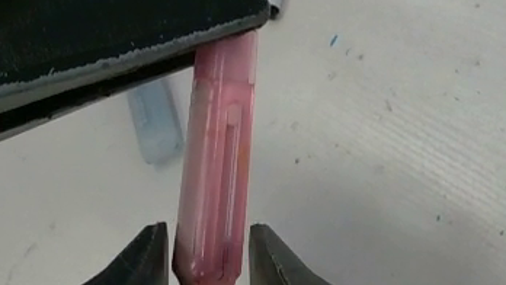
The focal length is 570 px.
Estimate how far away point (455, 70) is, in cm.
24.8
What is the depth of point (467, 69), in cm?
24.5
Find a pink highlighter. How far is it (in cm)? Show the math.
Pixel: (215, 179)
Opposite edges: (184, 157), (249, 164)
Apparent size = sqrt((249 - 184)**2 + (164 - 157)**2) = 65 px
Real size ~ 1.5 cm
Depth = focal length * real size / apparent size = 570 * 1.5 / 65 = 13.2 cm
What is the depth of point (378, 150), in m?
0.255
